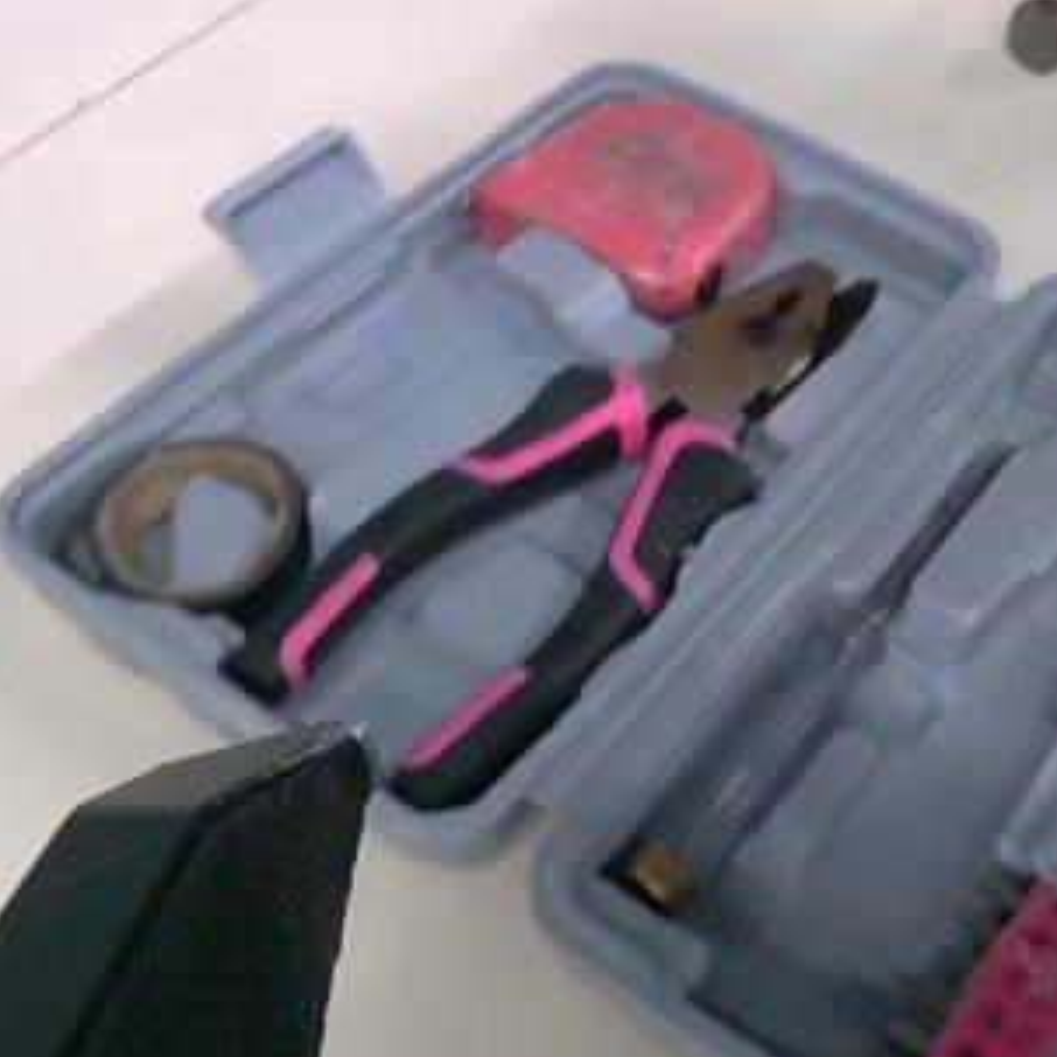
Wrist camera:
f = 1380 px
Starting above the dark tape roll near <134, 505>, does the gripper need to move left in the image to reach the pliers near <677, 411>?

no

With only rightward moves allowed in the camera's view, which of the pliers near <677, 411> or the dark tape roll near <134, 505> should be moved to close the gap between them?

the dark tape roll

